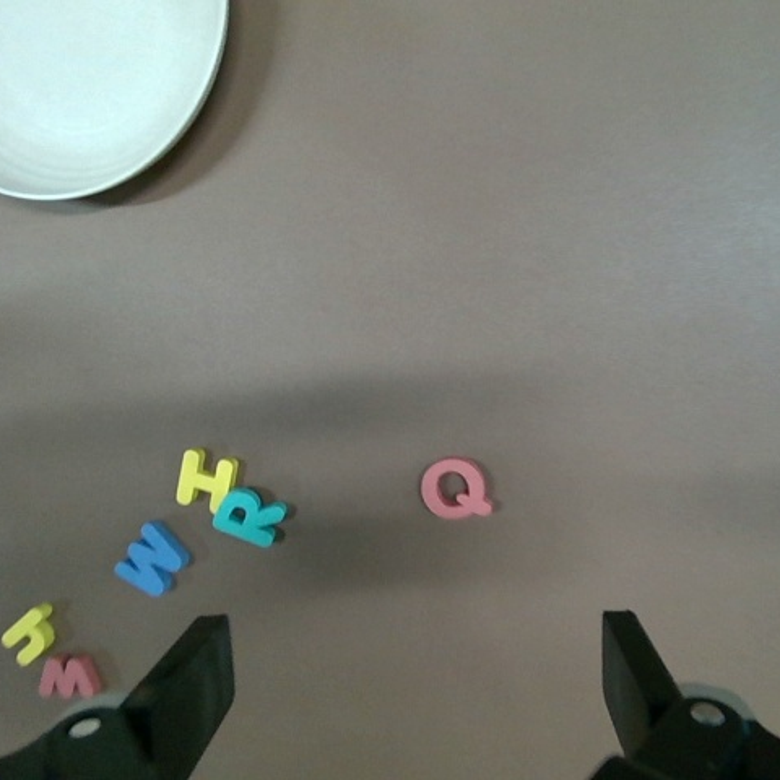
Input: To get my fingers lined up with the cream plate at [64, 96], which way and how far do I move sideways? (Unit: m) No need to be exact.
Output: 0.20 m to the left
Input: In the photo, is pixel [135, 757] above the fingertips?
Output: no
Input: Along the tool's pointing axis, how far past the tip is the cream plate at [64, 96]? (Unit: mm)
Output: ~198 mm
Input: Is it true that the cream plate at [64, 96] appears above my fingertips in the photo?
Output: yes
